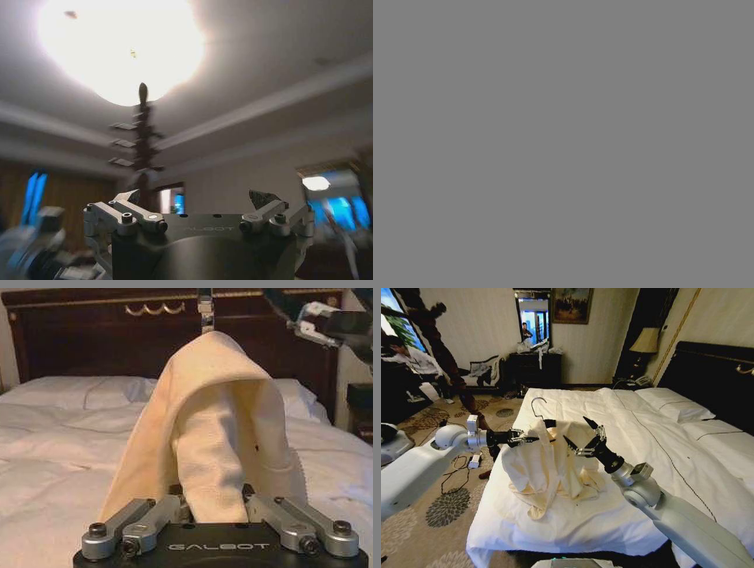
Let me know the depth of the surface at <53, 337>. Give it in metres. Answer: approximately 2.19 metres
Let me know the depth of the surface at <48, 439>. Give it in metres. Answer: approximately 1.22 metres
Let me know the depth of the surface at <58, 310>. Give it in metres. Answer: approximately 2.11 metres
Let me know the depth of the surface at <6, 468>. Give it in metres. Answer: approximately 1.13 metres
Let me know the depth of the surface at <85, 369>. Give it in metres. Answer: approximately 2.20 metres
